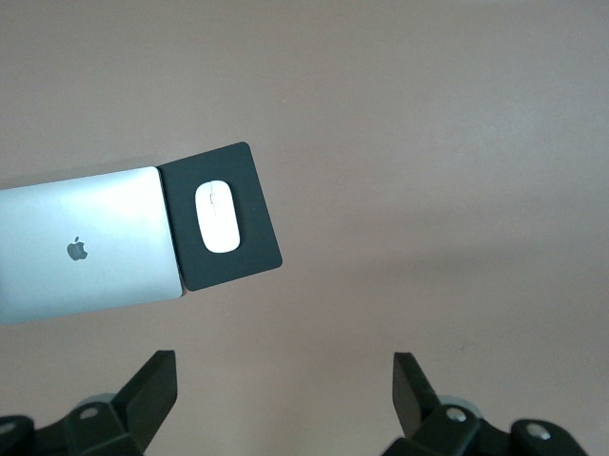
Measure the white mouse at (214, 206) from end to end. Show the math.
Real span ≈ 11.2 cm
Edge pixels: (209, 181), (224, 252)
Span in pixels = √((224 − 209)² + (252 − 181)²) = 73 px
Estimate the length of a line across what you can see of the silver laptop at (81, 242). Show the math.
Real span ≈ 20.8 cm
Edge pixels: (71, 180), (92, 310)
Span in pixels = √((92 − 71)² + (310 − 180)²) = 132 px
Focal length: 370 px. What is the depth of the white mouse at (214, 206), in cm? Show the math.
Distance = focal length × real span ÷ span in pixels = 370 × 11.2 ÷ 73 = 56.8 cm
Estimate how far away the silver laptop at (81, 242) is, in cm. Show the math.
Distance = focal length × real span ÷ span in pixels = 370 × 20.8 ÷ 132 = 58.3 cm
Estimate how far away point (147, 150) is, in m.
0.57
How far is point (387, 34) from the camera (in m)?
0.57
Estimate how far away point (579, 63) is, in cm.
58.4
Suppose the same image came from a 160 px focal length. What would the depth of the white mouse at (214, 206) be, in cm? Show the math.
Distance = focal length × real span ÷ span in pixels = 160 × 11.2 ÷ 73 = 24.5 cm
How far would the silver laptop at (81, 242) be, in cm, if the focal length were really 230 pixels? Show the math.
Distance = focal length × real span ÷ span in pixels = 230 × 20.8 ÷ 132 = 36.2 cm
